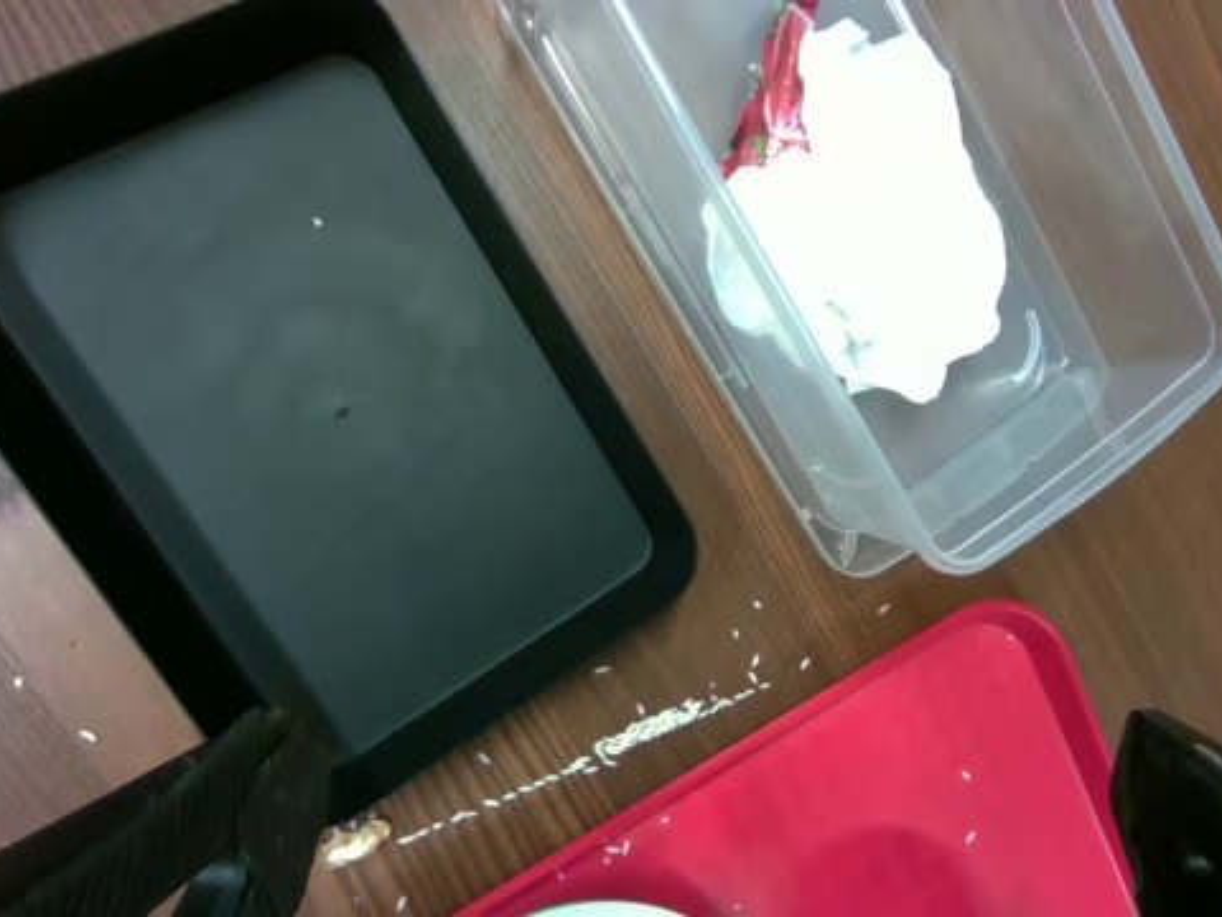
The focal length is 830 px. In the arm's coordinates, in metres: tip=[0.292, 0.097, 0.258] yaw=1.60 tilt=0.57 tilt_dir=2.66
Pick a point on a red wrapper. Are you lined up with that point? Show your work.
Red wrapper: pixel (772, 131)
Going straight down, the gripper lands at: (526, 561)
Gap right in the image ~ 0.101 m
Gap up in the image ~ 0.188 m
Image right, in the arm's axes = (cos(yaw), sin(yaw)) = (cos(1.60), sin(1.60)) = (-0.029, 1.000)
Image up, in the arm's axes = (-sin(yaw), cos(yaw)) = (-1.000, -0.029)
Move = gap right * image right + gap up * image up = 0.101 * (-0.029, 1.000) + 0.188 * (-1.000, -0.029) = (-0.191, 0.096) m
Goal = tip + move = (0.292, 0.097) + (-0.191, 0.096) = (0.101, 0.193) m
Length of the move = sqrt((-0.191)**2 + 0.096**2) = 0.214 m
Lined up (within 0.02 m)? 0.214 >= 0.02, so no
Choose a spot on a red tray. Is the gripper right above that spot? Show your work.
Red tray: pixel (907, 801)
Going straight down, the gripper lands at: (526, 561)
Gap right in the image ~ 0.185 m
Gap up in the image ~ -0.120 m
Image right, in the arm's axes = (cos(yaw), sin(yaw)) = (cos(1.60), sin(1.60)) = (-0.029, 1.000)
Image up, in the arm's axes = (-sin(yaw), cos(yaw)) = (-1.000, -0.029)
Move = gap right * image right + gap up * image up = 0.185 * (-0.029, 1.000) + (-0.120) * (-1.000, -0.029) = (0.115, 0.188) m
Goal = tip + move = (0.292, 0.097) + (0.115, 0.188) = (0.407, 0.285) m
Length of the move = sqrt(0.115**2 + 0.188**2) = 0.220 m
Lined up (within 0.02 m)? 0.220 >= 0.02, so no
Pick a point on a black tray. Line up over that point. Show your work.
Black tray: pixel (166, 205)
Going straight down, the gripper lands at: (526, 561)
Gap right in the image ~ -0.138 m
Gap up in the image ~ 0.139 m
Image right, in the arm's axes = (cos(yaw), sin(yaw)) = (cos(1.60), sin(1.60)) = (-0.029, 1.000)
Image up, in the arm's axes = (-sin(yaw), cos(yaw)) = (-1.000, -0.029)
Move = gap right * image right + gap up * image up = -0.138 * (-0.029, 1.000) + 0.139 * (-1.000, -0.029) = (-0.135, -0.142) m
Goal = tip + move = (0.292, 0.097) + (-0.135, -0.142) = (0.157, -0.045) m
Length of the move = sqrt((-0.135)**2 + (-0.142)**2) = 0.196 m
Lined up to begin with (within 0.02 m)? 0.196 >= 0.02, so no
